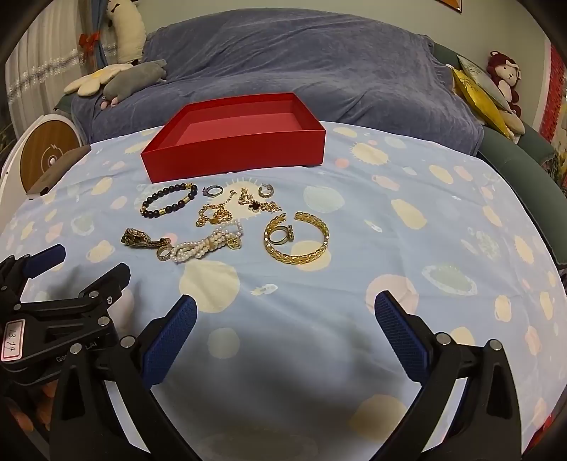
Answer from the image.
Operator: What is the true 3D distance from the surface at [333, 353] to the surface at [253, 249]?
Robot: 10.9 cm
Operator: What's the camera depth reading for the gold watch at [141, 238]?
Robot: 18.4 cm
Operator: Work out whether the surface at [333, 353] or the empty red box at [234, 155] is the more distant one.
Robot: the empty red box at [234, 155]
